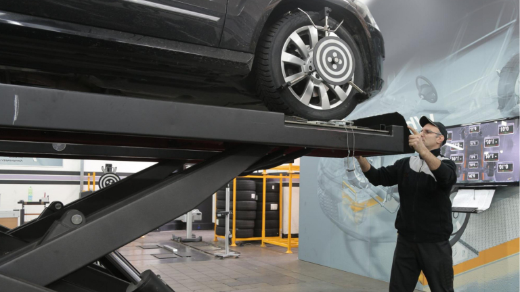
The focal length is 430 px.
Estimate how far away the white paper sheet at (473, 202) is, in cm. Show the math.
Opposite edges: (452, 200), (492, 200)
Real size ≈ 36.4 cm
Apparent size = 492 - 452 = 40 px
Depth = focal length * real size / apparent size = 430 * 36.4 / 40 = 391.3 cm
